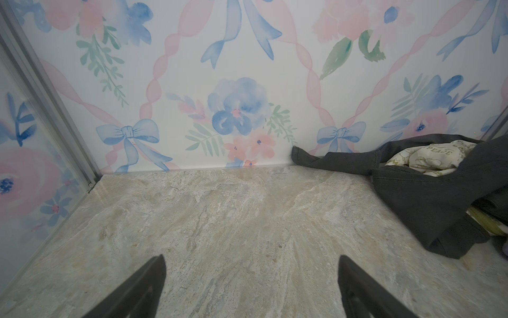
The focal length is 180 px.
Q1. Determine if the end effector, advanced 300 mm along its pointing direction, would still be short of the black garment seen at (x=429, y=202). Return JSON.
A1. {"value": false}

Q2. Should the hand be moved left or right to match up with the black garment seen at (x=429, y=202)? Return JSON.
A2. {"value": "right"}

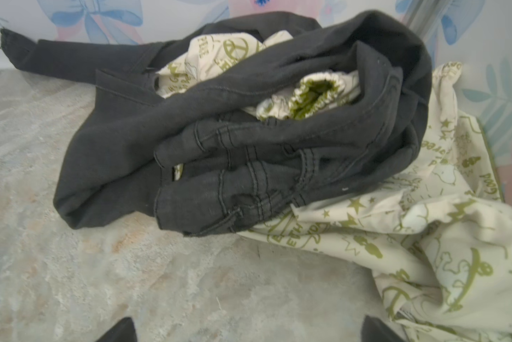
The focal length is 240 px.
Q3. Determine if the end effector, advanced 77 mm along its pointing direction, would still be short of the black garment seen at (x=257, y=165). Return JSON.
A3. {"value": true}

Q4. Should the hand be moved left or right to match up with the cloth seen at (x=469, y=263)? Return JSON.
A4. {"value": "right"}

